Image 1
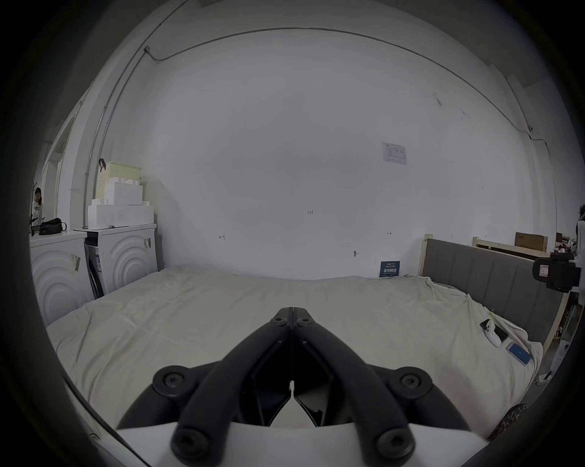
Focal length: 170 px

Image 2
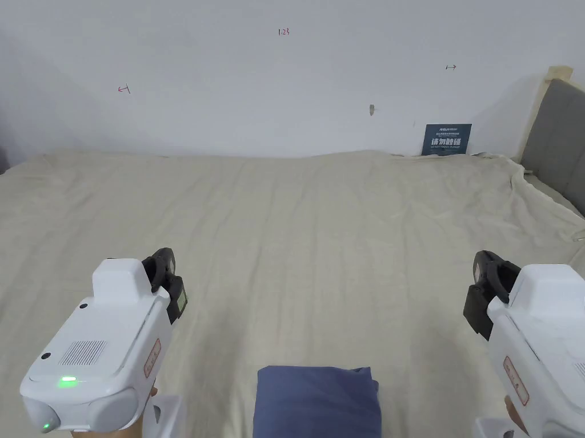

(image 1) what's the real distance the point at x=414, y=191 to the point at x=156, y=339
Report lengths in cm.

173.7 cm

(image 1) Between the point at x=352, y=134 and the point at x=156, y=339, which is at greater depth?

The point at x=352, y=134

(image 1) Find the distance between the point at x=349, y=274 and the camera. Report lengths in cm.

119.8 cm

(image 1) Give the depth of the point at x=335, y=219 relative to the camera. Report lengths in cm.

117.1 cm

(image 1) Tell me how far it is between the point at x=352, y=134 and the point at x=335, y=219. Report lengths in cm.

66.2 cm

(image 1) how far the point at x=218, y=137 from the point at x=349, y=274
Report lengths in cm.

145.8 cm

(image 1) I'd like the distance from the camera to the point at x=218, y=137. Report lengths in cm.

114.5 cm

